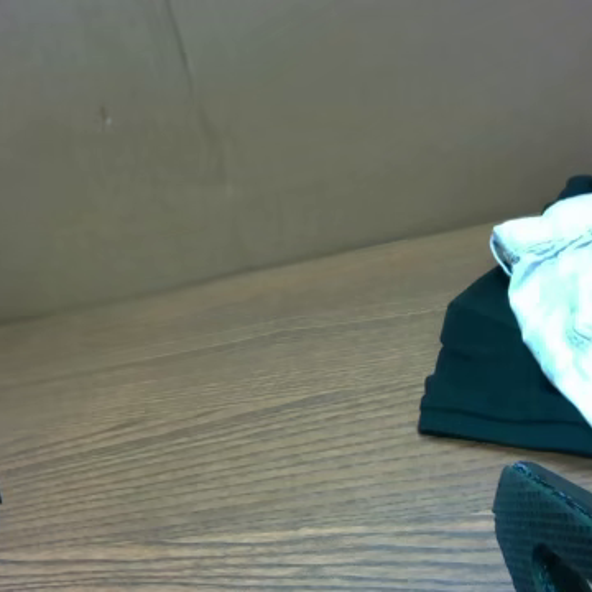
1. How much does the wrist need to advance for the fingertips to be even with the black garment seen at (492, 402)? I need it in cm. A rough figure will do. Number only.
21
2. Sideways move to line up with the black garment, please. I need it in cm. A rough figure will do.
right 16
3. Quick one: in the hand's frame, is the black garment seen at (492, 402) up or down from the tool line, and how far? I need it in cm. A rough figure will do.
down 13
